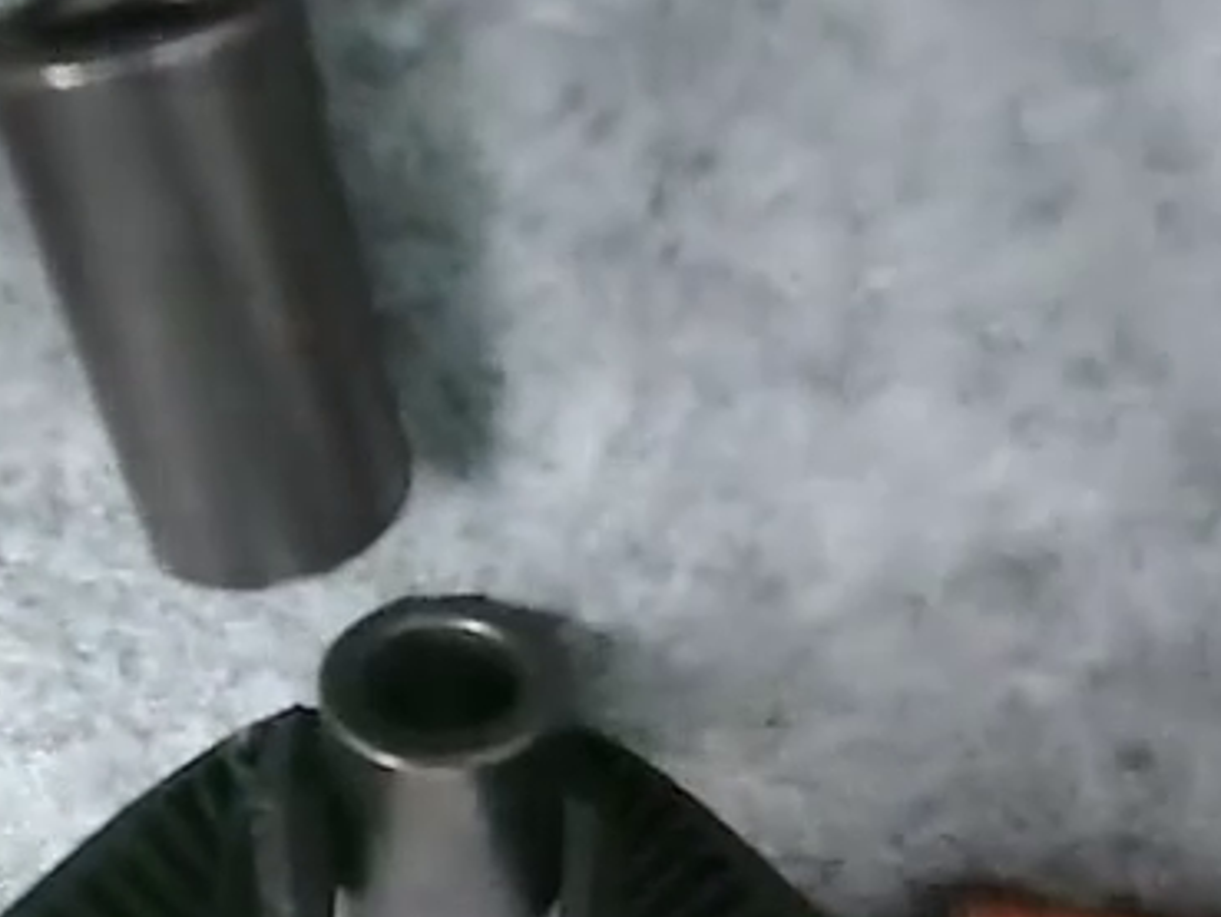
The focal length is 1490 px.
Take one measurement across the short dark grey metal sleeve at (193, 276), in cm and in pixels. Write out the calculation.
Real size ≈ 1.7 cm
Opposite edges: (69, 318), (351, 224)
Size in the image = √((351 - 69)² + (318 - 224)²) = 297 px
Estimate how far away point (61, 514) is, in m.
0.12
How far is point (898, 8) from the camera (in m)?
0.08
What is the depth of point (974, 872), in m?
0.12
